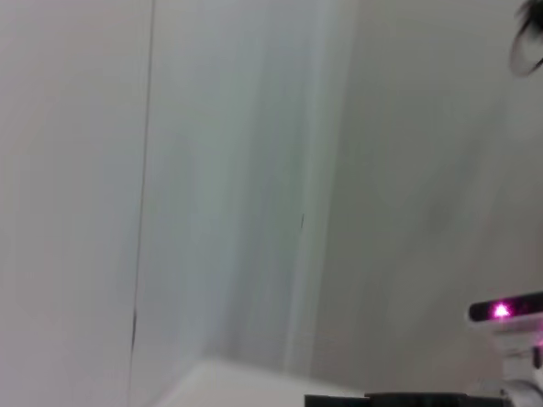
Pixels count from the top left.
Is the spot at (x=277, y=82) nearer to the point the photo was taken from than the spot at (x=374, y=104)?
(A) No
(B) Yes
B
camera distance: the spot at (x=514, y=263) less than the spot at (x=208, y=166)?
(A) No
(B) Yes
A
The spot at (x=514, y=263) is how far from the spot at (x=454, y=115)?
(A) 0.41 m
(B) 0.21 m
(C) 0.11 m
A
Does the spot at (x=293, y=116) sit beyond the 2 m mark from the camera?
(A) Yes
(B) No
B
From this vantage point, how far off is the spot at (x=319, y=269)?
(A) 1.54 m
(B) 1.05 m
A
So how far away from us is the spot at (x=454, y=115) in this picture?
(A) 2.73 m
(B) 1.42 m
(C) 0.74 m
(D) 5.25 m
B
